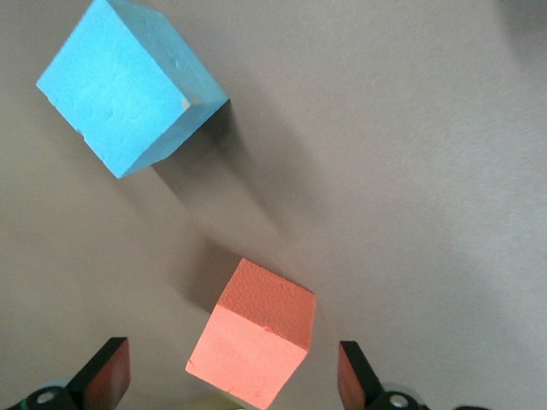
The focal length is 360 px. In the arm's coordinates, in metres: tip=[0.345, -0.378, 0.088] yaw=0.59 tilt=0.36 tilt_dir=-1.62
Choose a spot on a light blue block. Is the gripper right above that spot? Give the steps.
Light blue block: at (130, 87)
Spot straight below the gripper: (271, 262)
Offset right in the picture ≈ -0.056 m
Offset up in the picture ≈ 0.118 m
Picture right, in the arm's axes = (cos(yaw), sin(yaw)) = (cos(0.59), sin(0.59)) = (0.831, 0.556)
Picture up, in the arm's axes = (-sin(yaw), cos(yaw)) = (-0.556, 0.831)
Move = offset right * picture right + offset up * picture up = -0.056 * (0.831, 0.556) + 0.118 * (-0.556, 0.831) = (-0.112, 0.067) m
Target = tip + move = (0.345, -0.378) + (-0.112, 0.067) = (0.233, -0.311) m
Distance to move = sqrt((-0.112)^2 + 0.067^2) = 0.131 m
Lined up (within 0.02 m)? 0.131 >= 0.02, so no
